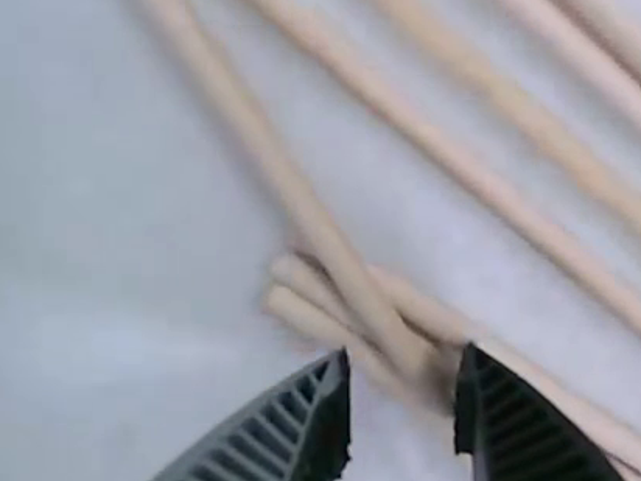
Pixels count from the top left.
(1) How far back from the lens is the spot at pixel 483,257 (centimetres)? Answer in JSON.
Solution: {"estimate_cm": 13.4}
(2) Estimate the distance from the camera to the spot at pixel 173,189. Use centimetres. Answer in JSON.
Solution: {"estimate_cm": 13.0}
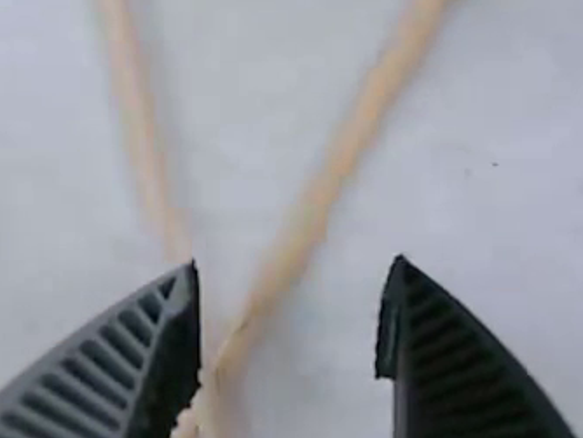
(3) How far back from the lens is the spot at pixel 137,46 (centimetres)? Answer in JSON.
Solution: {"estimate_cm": 15.5}
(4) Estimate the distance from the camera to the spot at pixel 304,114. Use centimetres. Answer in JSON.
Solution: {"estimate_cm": 15.9}
